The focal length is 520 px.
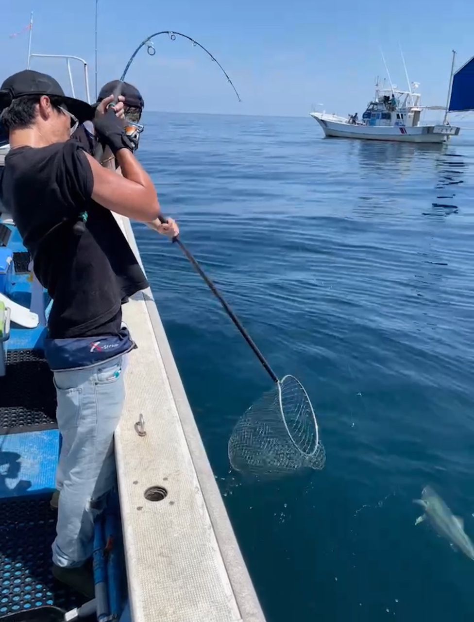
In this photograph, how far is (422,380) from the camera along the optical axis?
20.9ft

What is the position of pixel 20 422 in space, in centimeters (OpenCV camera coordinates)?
(-160, 82, 382)

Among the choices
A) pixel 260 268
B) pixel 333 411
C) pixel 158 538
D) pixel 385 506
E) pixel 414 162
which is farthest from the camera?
pixel 414 162

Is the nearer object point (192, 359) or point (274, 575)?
point (274, 575)

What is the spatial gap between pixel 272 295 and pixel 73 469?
6.61 metres

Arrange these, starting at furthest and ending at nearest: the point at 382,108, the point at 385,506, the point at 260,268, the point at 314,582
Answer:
the point at 382,108
the point at 260,268
the point at 385,506
the point at 314,582

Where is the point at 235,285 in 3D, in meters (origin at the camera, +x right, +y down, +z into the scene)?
(-0.02, -0.45, 9.23)

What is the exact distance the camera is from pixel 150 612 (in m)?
1.85

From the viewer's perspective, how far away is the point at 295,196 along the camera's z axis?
19062 mm

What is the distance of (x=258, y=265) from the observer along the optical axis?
10516 millimetres

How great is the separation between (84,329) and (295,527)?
275 centimetres

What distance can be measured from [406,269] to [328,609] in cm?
832

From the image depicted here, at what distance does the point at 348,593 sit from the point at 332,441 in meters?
1.75

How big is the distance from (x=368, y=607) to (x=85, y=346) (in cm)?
275

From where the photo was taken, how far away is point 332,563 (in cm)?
384

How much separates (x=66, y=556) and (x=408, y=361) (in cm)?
528

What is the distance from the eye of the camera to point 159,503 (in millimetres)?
2363

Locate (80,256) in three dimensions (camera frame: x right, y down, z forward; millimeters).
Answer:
(-659, -231, 2184)

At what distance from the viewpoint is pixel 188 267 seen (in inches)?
407

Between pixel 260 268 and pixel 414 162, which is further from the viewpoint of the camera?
pixel 414 162

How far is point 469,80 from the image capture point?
4966 centimetres

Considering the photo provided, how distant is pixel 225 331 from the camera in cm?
749

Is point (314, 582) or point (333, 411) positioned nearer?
point (314, 582)
